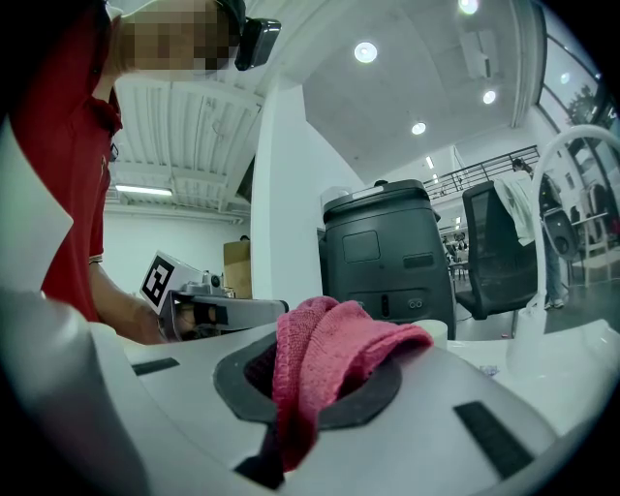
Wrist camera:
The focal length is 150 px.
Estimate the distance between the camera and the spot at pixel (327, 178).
2.365 m.

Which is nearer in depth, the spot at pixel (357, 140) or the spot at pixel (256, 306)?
The spot at pixel (256, 306).

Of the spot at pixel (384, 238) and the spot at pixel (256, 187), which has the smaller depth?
The spot at pixel (384, 238).

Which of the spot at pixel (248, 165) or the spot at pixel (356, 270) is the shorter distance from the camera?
The spot at pixel (356, 270).

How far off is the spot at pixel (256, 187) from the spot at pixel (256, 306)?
0.710 m.

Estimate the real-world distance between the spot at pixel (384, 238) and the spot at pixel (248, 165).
2.419 m.

